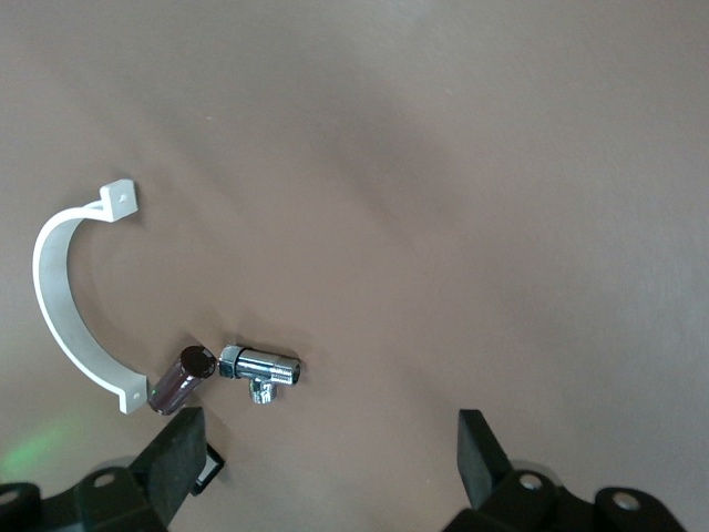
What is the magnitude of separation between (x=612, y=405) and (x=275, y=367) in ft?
0.721

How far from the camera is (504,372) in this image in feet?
0.894

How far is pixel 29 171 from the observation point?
0.343 metres

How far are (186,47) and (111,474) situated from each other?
0.256m

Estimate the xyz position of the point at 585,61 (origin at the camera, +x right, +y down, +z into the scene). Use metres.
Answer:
(0.111, -0.102, 0.208)

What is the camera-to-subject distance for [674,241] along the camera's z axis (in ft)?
0.724

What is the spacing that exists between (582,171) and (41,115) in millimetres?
376

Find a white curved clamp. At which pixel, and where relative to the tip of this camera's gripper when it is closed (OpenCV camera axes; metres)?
(67, 311), offset (-0.243, -0.026, 0.207)

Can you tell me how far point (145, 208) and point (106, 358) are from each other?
0.506 ft

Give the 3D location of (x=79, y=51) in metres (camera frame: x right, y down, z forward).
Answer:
(-0.193, -0.151, 0.294)

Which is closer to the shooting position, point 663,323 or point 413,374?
point 663,323

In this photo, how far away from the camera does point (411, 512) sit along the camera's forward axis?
0.334 meters

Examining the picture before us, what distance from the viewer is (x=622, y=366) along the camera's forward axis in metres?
0.249

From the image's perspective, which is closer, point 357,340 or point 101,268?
point 357,340

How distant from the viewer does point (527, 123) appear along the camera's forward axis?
0.736ft

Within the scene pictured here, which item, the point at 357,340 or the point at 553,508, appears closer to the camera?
the point at 553,508

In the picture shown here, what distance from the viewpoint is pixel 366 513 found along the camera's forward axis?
1.145 ft

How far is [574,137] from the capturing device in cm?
22.0

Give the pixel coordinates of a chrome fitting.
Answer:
[260,368]
